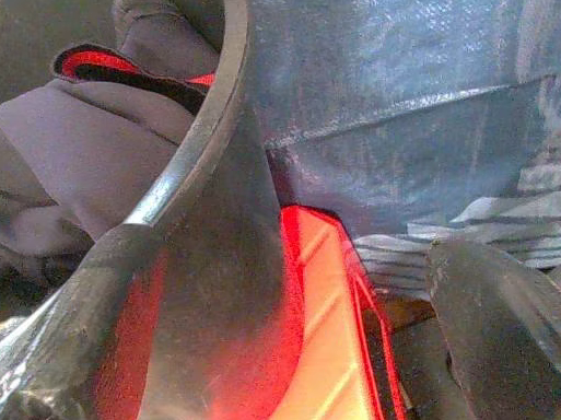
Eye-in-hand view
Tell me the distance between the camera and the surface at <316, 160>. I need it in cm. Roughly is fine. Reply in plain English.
The depth of the surface at <316, 160> is 40 cm.
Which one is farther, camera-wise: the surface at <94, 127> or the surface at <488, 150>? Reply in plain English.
Of the surface at <94, 127> and the surface at <488, 150>, the one with the larger depth is the surface at <488, 150>.
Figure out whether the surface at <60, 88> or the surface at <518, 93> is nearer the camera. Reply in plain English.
Of the surface at <518, 93> and the surface at <60, 88>, the lower depth value goes to the surface at <60, 88>.
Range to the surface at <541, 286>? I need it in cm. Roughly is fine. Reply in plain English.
Measured from the camera, the surface at <541, 286> is 7 cm away.
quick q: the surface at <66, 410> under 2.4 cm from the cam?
No
